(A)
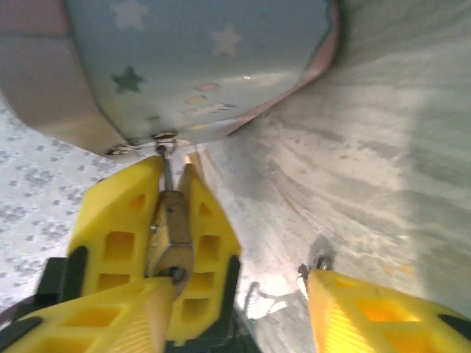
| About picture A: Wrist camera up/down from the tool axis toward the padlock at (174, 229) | up |
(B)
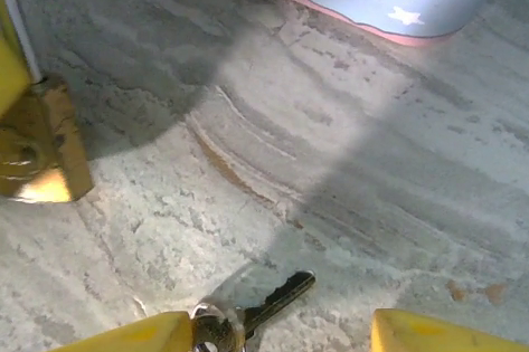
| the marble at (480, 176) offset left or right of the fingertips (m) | 0.041 to the right |
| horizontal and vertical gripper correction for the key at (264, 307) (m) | 0.004 to the left, then 0.002 up |
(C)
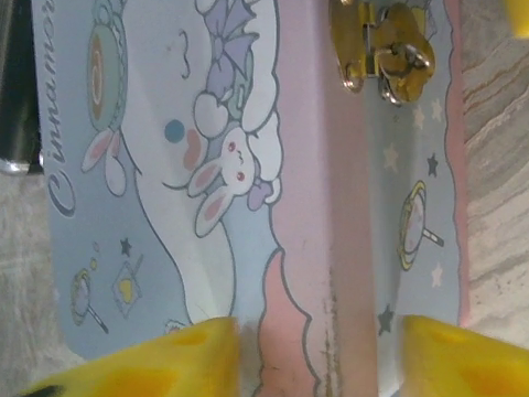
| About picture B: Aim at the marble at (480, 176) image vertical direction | up |
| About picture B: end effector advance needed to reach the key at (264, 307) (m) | 0.005 |
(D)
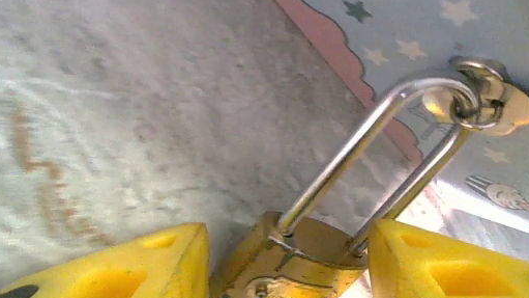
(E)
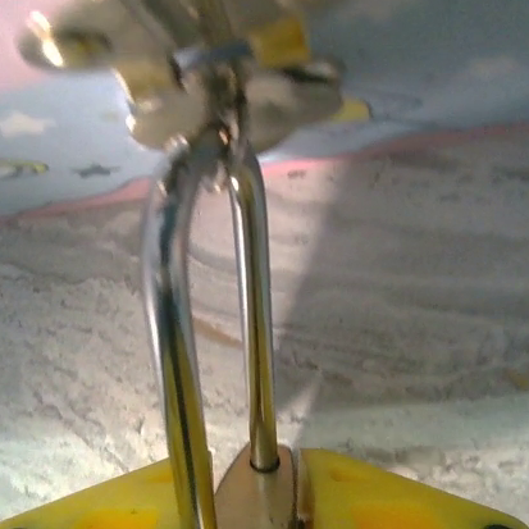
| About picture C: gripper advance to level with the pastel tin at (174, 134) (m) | 0.018 |
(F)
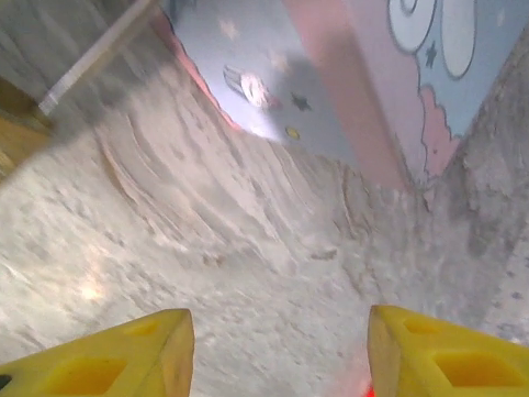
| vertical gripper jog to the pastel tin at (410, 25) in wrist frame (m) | 0.060 up |
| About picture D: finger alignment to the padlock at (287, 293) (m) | 0.000 to the right, then 0.007 down |
